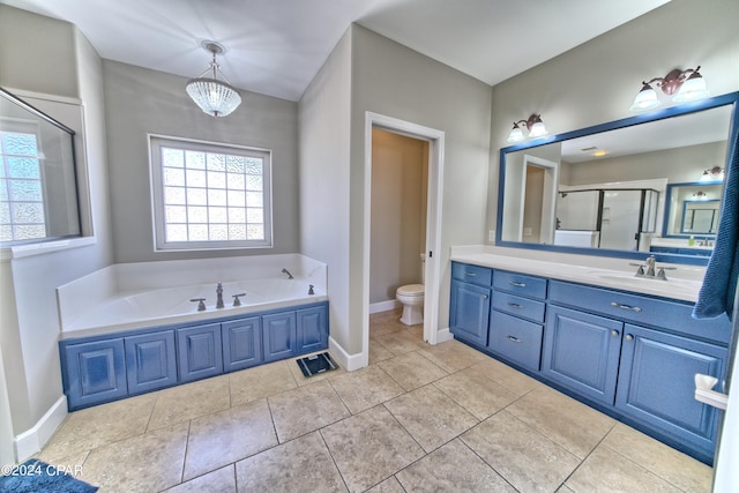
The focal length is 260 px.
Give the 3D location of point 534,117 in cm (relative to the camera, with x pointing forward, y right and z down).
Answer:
(242, 153, -121)

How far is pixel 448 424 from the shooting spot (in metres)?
1.65

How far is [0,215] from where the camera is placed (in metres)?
1.46

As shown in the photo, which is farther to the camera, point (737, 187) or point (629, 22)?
point (629, 22)

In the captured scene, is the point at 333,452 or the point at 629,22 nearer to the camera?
the point at 333,452

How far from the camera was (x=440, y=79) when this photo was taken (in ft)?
8.00

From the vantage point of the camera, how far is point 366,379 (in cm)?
210

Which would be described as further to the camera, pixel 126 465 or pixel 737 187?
pixel 126 465

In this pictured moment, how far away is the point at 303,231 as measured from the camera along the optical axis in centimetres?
325

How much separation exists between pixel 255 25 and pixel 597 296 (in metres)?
3.11

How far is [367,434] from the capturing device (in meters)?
1.56

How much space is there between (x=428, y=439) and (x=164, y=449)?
4.93 feet

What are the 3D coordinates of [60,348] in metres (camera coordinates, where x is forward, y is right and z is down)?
(1.69, -2.01, 0.66)

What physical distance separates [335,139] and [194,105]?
5.71 feet

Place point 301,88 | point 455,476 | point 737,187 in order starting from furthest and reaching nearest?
point 301,88 > point 455,476 > point 737,187

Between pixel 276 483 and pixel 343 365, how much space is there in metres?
1.04

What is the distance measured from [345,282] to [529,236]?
1.88 metres

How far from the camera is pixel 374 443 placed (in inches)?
59.0

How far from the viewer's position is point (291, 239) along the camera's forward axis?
11.1 feet

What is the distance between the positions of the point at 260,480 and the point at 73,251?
6.81ft

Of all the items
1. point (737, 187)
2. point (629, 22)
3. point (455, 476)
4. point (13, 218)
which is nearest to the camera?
point (737, 187)

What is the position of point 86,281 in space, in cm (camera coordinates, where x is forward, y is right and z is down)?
(204, -222, 27)

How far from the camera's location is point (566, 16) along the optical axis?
1860 mm
